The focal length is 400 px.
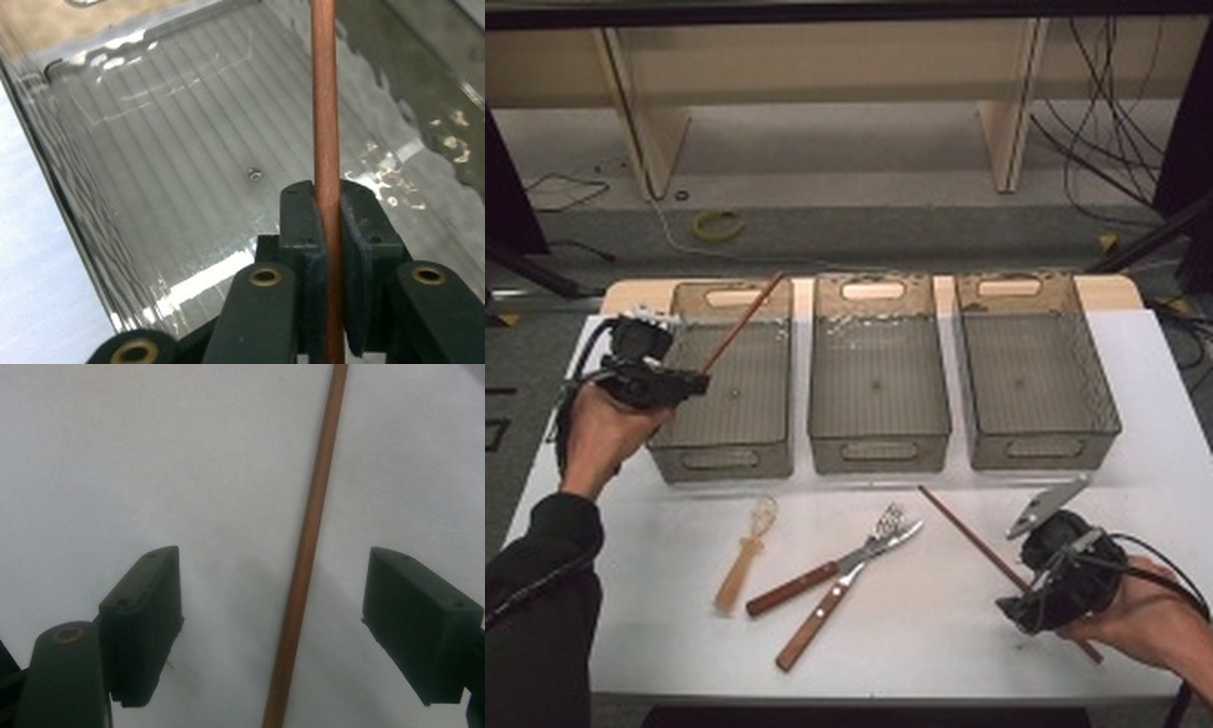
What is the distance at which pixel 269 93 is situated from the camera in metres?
0.241

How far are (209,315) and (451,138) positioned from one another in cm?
13.8

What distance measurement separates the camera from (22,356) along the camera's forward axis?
18.3cm

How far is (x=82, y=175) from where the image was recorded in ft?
0.632

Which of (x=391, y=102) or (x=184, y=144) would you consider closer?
(x=391, y=102)

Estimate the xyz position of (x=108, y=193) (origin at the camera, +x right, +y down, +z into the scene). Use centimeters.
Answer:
(-6.9, 0.6, 21.5)

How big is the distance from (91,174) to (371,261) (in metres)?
0.181

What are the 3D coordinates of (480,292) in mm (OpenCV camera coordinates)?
(120, 56, 185)

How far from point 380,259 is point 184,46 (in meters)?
0.220

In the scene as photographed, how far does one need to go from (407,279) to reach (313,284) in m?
0.019

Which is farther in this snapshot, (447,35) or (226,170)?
(226,170)

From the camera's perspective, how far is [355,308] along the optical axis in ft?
0.263

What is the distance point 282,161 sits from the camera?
221 mm

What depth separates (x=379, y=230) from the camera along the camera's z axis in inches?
3.11

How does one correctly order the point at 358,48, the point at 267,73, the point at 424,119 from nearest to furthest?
the point at 424,119 → the point at 358,48 → the point at 267,73

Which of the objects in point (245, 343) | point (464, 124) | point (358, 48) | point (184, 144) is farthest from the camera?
point (184, 144)

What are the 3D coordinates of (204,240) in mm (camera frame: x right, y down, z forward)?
(-19, 30, 203)

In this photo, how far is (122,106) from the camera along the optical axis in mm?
239

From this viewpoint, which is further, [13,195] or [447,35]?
[13,195]

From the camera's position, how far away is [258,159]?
222mm

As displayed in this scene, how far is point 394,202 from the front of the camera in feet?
0.680

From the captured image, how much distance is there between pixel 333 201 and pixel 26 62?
0.624 feet

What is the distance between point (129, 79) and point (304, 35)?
112mm
